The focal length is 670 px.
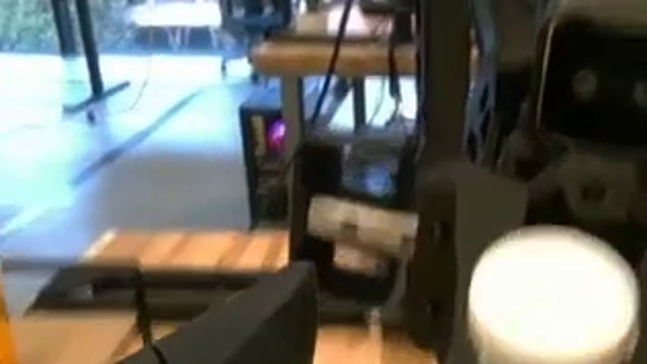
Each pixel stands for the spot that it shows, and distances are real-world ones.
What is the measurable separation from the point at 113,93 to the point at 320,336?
4.13m

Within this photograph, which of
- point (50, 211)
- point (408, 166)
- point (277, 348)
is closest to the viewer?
point (277, 348)

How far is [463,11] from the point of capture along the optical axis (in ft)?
1.60

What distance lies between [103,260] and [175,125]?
10.572 ft

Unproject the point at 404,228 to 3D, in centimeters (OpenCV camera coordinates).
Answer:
(2.6, 1.5, 21.0)

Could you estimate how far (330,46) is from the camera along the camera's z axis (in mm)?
1870

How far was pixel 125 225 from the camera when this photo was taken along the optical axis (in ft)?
8.98

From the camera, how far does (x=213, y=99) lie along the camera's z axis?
431.9 cm

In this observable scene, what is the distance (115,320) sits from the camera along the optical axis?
39.6 cm

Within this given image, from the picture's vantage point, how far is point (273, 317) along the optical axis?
8.7cm

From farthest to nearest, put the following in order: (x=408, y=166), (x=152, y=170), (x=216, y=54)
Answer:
(x=216, y=54) → (x=152, y=170) → (x=408, y=166)

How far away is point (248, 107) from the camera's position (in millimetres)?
2688

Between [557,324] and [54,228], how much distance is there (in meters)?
2.87

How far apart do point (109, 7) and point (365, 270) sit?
170.86 inches

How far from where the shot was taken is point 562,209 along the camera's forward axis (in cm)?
18.6

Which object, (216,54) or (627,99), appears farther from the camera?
(216,54)

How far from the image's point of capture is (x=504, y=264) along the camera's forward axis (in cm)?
10.7

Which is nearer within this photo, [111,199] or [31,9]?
[111,199]

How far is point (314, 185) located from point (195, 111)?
4028mm

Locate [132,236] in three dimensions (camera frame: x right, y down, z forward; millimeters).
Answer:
(-224, 65, 837)

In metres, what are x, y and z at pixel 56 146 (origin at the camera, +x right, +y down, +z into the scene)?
(-1.355, -0.186, 3.668)

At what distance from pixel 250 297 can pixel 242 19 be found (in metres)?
3.99

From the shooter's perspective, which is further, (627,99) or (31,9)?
(31,9)
